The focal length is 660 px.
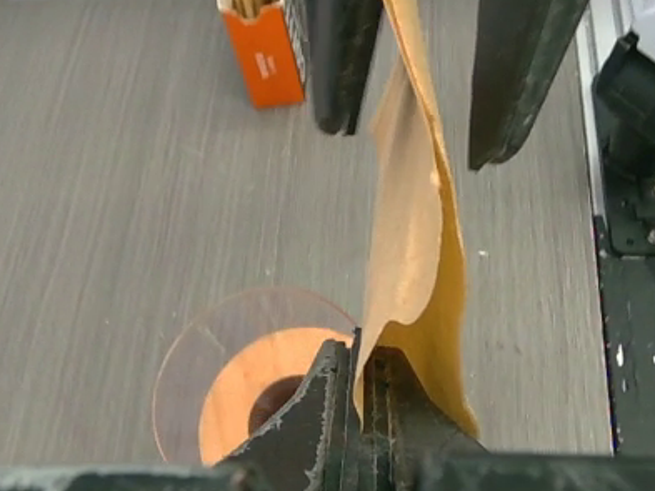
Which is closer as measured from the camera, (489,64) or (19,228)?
(489,64)

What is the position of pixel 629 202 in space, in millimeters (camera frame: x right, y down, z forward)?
(266, -39, 560)

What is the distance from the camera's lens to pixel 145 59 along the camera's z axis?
760 millimetres

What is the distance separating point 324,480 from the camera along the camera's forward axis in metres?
0.072

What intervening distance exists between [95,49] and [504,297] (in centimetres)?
54.7

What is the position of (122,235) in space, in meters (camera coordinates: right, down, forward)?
(-0.197, -0.009, 0.650)

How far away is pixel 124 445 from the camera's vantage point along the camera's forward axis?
54.8cm

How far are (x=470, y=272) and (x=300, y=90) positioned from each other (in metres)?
0.256

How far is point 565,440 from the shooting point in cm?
48.4

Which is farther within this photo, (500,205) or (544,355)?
(500,205)

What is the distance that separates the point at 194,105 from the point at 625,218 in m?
0.448

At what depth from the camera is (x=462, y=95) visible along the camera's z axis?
2.157 ft

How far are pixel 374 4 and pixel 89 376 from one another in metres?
0.544

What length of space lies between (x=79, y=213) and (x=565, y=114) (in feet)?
1.607

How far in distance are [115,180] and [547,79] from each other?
62.5cm

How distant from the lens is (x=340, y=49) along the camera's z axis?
11.3 centimetres

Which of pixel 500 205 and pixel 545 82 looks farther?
pixel 500 205

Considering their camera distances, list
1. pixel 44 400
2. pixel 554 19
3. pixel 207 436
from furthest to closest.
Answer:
pixel 44 400, pixel 207 436, pixel 554 19

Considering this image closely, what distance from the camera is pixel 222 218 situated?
638 mm

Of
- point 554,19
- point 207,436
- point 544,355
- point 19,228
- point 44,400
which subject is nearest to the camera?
point 554,19

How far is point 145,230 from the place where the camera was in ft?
2.124

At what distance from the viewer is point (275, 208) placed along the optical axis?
63.2 cm

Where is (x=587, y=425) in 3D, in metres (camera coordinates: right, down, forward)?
(0.201, 0.139, 0.486)
